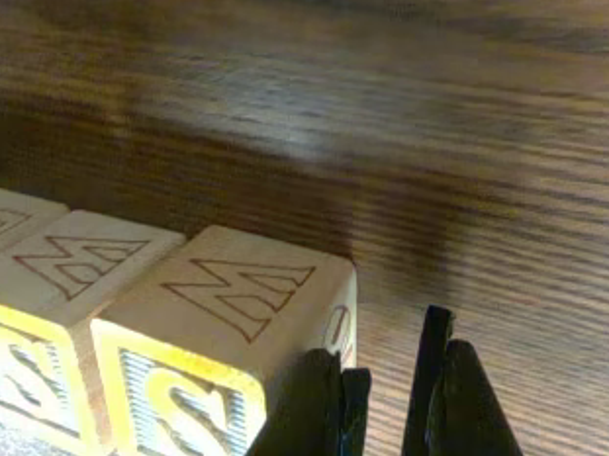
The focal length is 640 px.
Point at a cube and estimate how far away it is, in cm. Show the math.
Location: (245, 302)
Endpoints: (116, 441), (318, 253)
Span in pixels = √((318 - 116)² + (441 - 253)²) = 276 px
Physical span ≈ 4.7 cm
Distance = focal length · physical span / span in pixels = 640 · 4.7 / 276 = 10.9 cm
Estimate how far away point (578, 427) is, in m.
0.104
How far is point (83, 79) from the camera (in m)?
0.121
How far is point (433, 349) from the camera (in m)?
0.097
